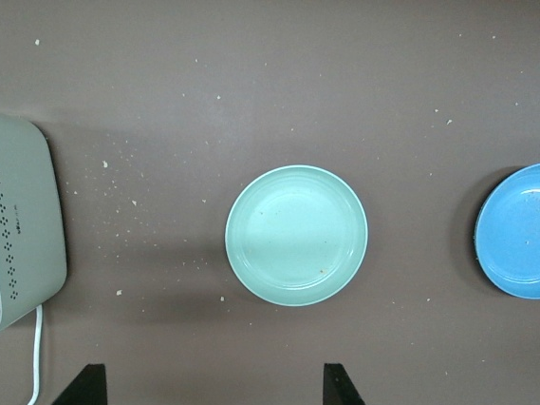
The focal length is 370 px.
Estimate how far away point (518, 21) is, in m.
0.49
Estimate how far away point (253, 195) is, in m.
0.51
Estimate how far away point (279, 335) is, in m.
0.56
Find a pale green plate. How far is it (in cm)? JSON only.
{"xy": [295, 235], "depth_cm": 52.7}
